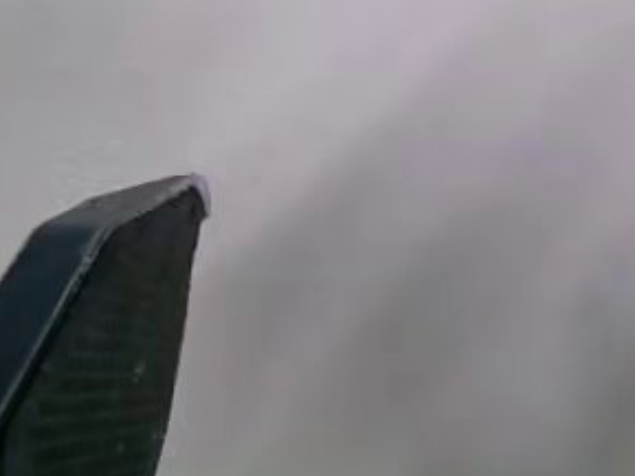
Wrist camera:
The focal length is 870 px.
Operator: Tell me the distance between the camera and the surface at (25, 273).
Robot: 0.073 m.
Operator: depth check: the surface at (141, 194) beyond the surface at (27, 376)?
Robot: Yes.
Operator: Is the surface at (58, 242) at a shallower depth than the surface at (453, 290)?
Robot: Yes.
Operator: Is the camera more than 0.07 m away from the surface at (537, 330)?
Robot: Yes.
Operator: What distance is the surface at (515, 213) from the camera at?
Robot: 0.181 m.
